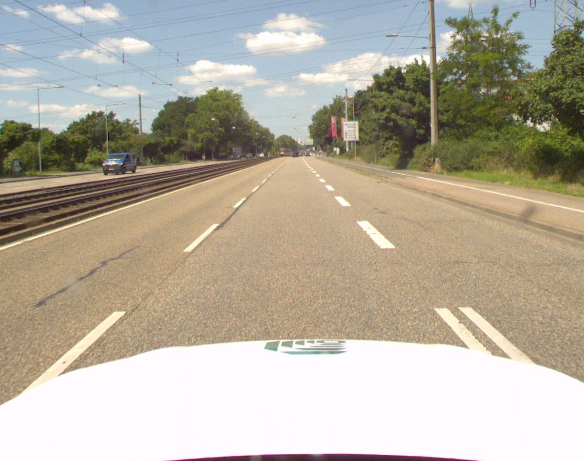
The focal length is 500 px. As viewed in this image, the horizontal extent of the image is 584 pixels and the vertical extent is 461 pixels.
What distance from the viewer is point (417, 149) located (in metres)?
32.7

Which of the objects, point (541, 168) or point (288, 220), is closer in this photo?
point (288, 220)

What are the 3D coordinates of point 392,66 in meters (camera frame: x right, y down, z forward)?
(7.43, -11.78, 34.91)

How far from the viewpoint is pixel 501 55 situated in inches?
977

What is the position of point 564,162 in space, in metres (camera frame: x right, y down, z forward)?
(9.75, -2.41, 17.51)

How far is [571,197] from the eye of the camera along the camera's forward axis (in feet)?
44.0

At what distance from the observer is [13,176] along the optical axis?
4485cm

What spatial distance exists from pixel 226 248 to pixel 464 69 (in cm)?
2292

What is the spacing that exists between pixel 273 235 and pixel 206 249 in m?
1.50

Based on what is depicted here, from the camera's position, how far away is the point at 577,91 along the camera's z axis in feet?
47.3

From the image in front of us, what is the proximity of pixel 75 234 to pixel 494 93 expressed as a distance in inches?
901

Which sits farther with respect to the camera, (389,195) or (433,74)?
(433,74)

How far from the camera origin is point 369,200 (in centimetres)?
1520

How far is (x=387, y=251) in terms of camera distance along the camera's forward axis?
7658 mm

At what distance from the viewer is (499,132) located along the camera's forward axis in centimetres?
2534

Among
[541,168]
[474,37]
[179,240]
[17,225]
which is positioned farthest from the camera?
[474,37]

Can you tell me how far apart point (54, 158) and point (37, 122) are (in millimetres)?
5843

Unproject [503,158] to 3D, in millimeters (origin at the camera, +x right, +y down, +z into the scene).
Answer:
(9679, -3257, 22384)

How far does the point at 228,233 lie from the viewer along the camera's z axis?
958 cm

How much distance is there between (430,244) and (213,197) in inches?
420

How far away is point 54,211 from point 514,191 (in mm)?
14213

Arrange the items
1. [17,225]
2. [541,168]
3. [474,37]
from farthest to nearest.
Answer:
[474,37]
[541,168]
[17,225]

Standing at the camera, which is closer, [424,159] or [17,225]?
[17,225]
